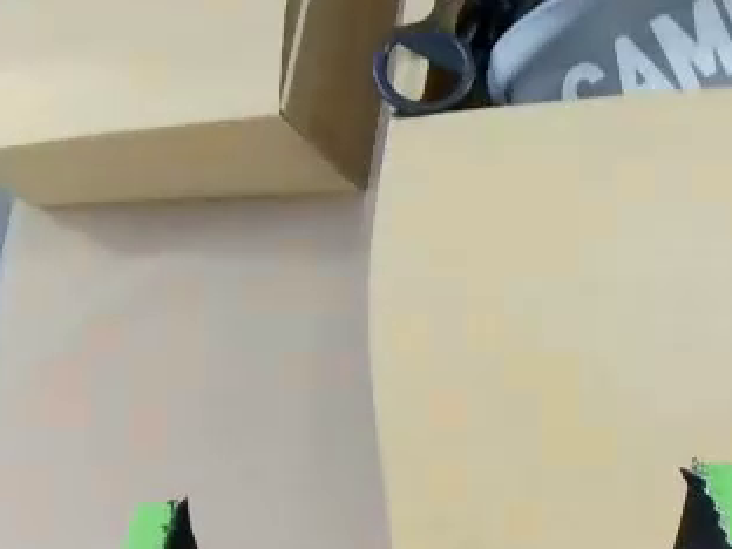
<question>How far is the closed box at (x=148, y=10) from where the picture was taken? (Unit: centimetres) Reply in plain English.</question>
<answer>The closed box at (x=148, y=10) is at a depth of 40.9 centimetres.</answer>
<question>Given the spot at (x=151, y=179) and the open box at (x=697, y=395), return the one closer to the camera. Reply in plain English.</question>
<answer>Comparing how far the spot at (x=151, y=179) and the open box at (x=697, y=395) are from the camera, the nearer is the open box at (x=697, y=395).</answer>
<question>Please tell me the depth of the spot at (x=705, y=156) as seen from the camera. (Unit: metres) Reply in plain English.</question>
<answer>The camera sees the spot at (x=705, y=156) at a depth of 0.278 metres.</answer>
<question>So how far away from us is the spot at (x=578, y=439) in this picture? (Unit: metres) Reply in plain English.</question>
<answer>The distance between the lens and the spot at (x=578, y=439) is 0.276 metres.</answer>
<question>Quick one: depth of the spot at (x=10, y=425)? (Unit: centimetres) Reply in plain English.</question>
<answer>The spot at (x=10, y=425) appears at a camera distance of 49.0 centimetres.</answer>
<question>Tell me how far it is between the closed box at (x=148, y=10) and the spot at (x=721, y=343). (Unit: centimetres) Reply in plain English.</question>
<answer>A string stretched from the closed box at (x=148, y=10) to the spot at (x=721, y=343) would measure 31.2 centimetres.</answer>
